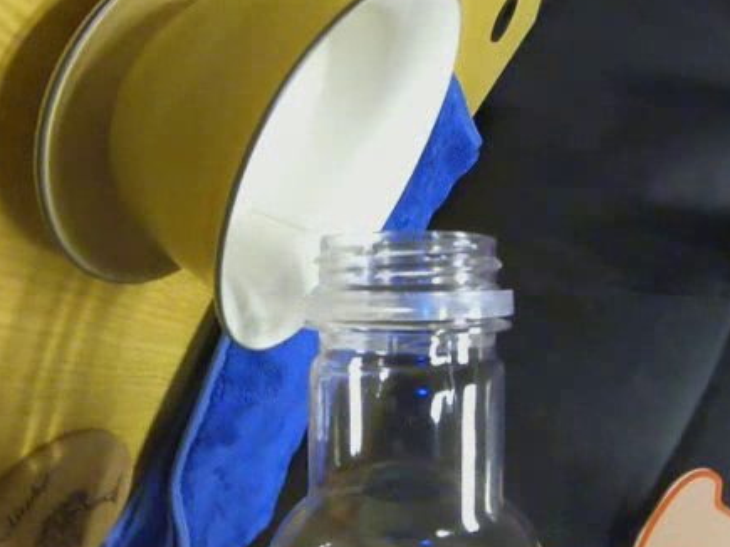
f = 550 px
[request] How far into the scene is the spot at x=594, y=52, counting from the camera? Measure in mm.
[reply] 459 mm
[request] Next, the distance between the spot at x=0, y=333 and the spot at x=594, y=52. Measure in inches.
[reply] 21.1 in
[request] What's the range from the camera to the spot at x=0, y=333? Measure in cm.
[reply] 13.4 cm
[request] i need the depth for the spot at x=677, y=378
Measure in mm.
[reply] 413 mm
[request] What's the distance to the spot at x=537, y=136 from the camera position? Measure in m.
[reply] 0.475 m
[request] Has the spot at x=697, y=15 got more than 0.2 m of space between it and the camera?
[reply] yes
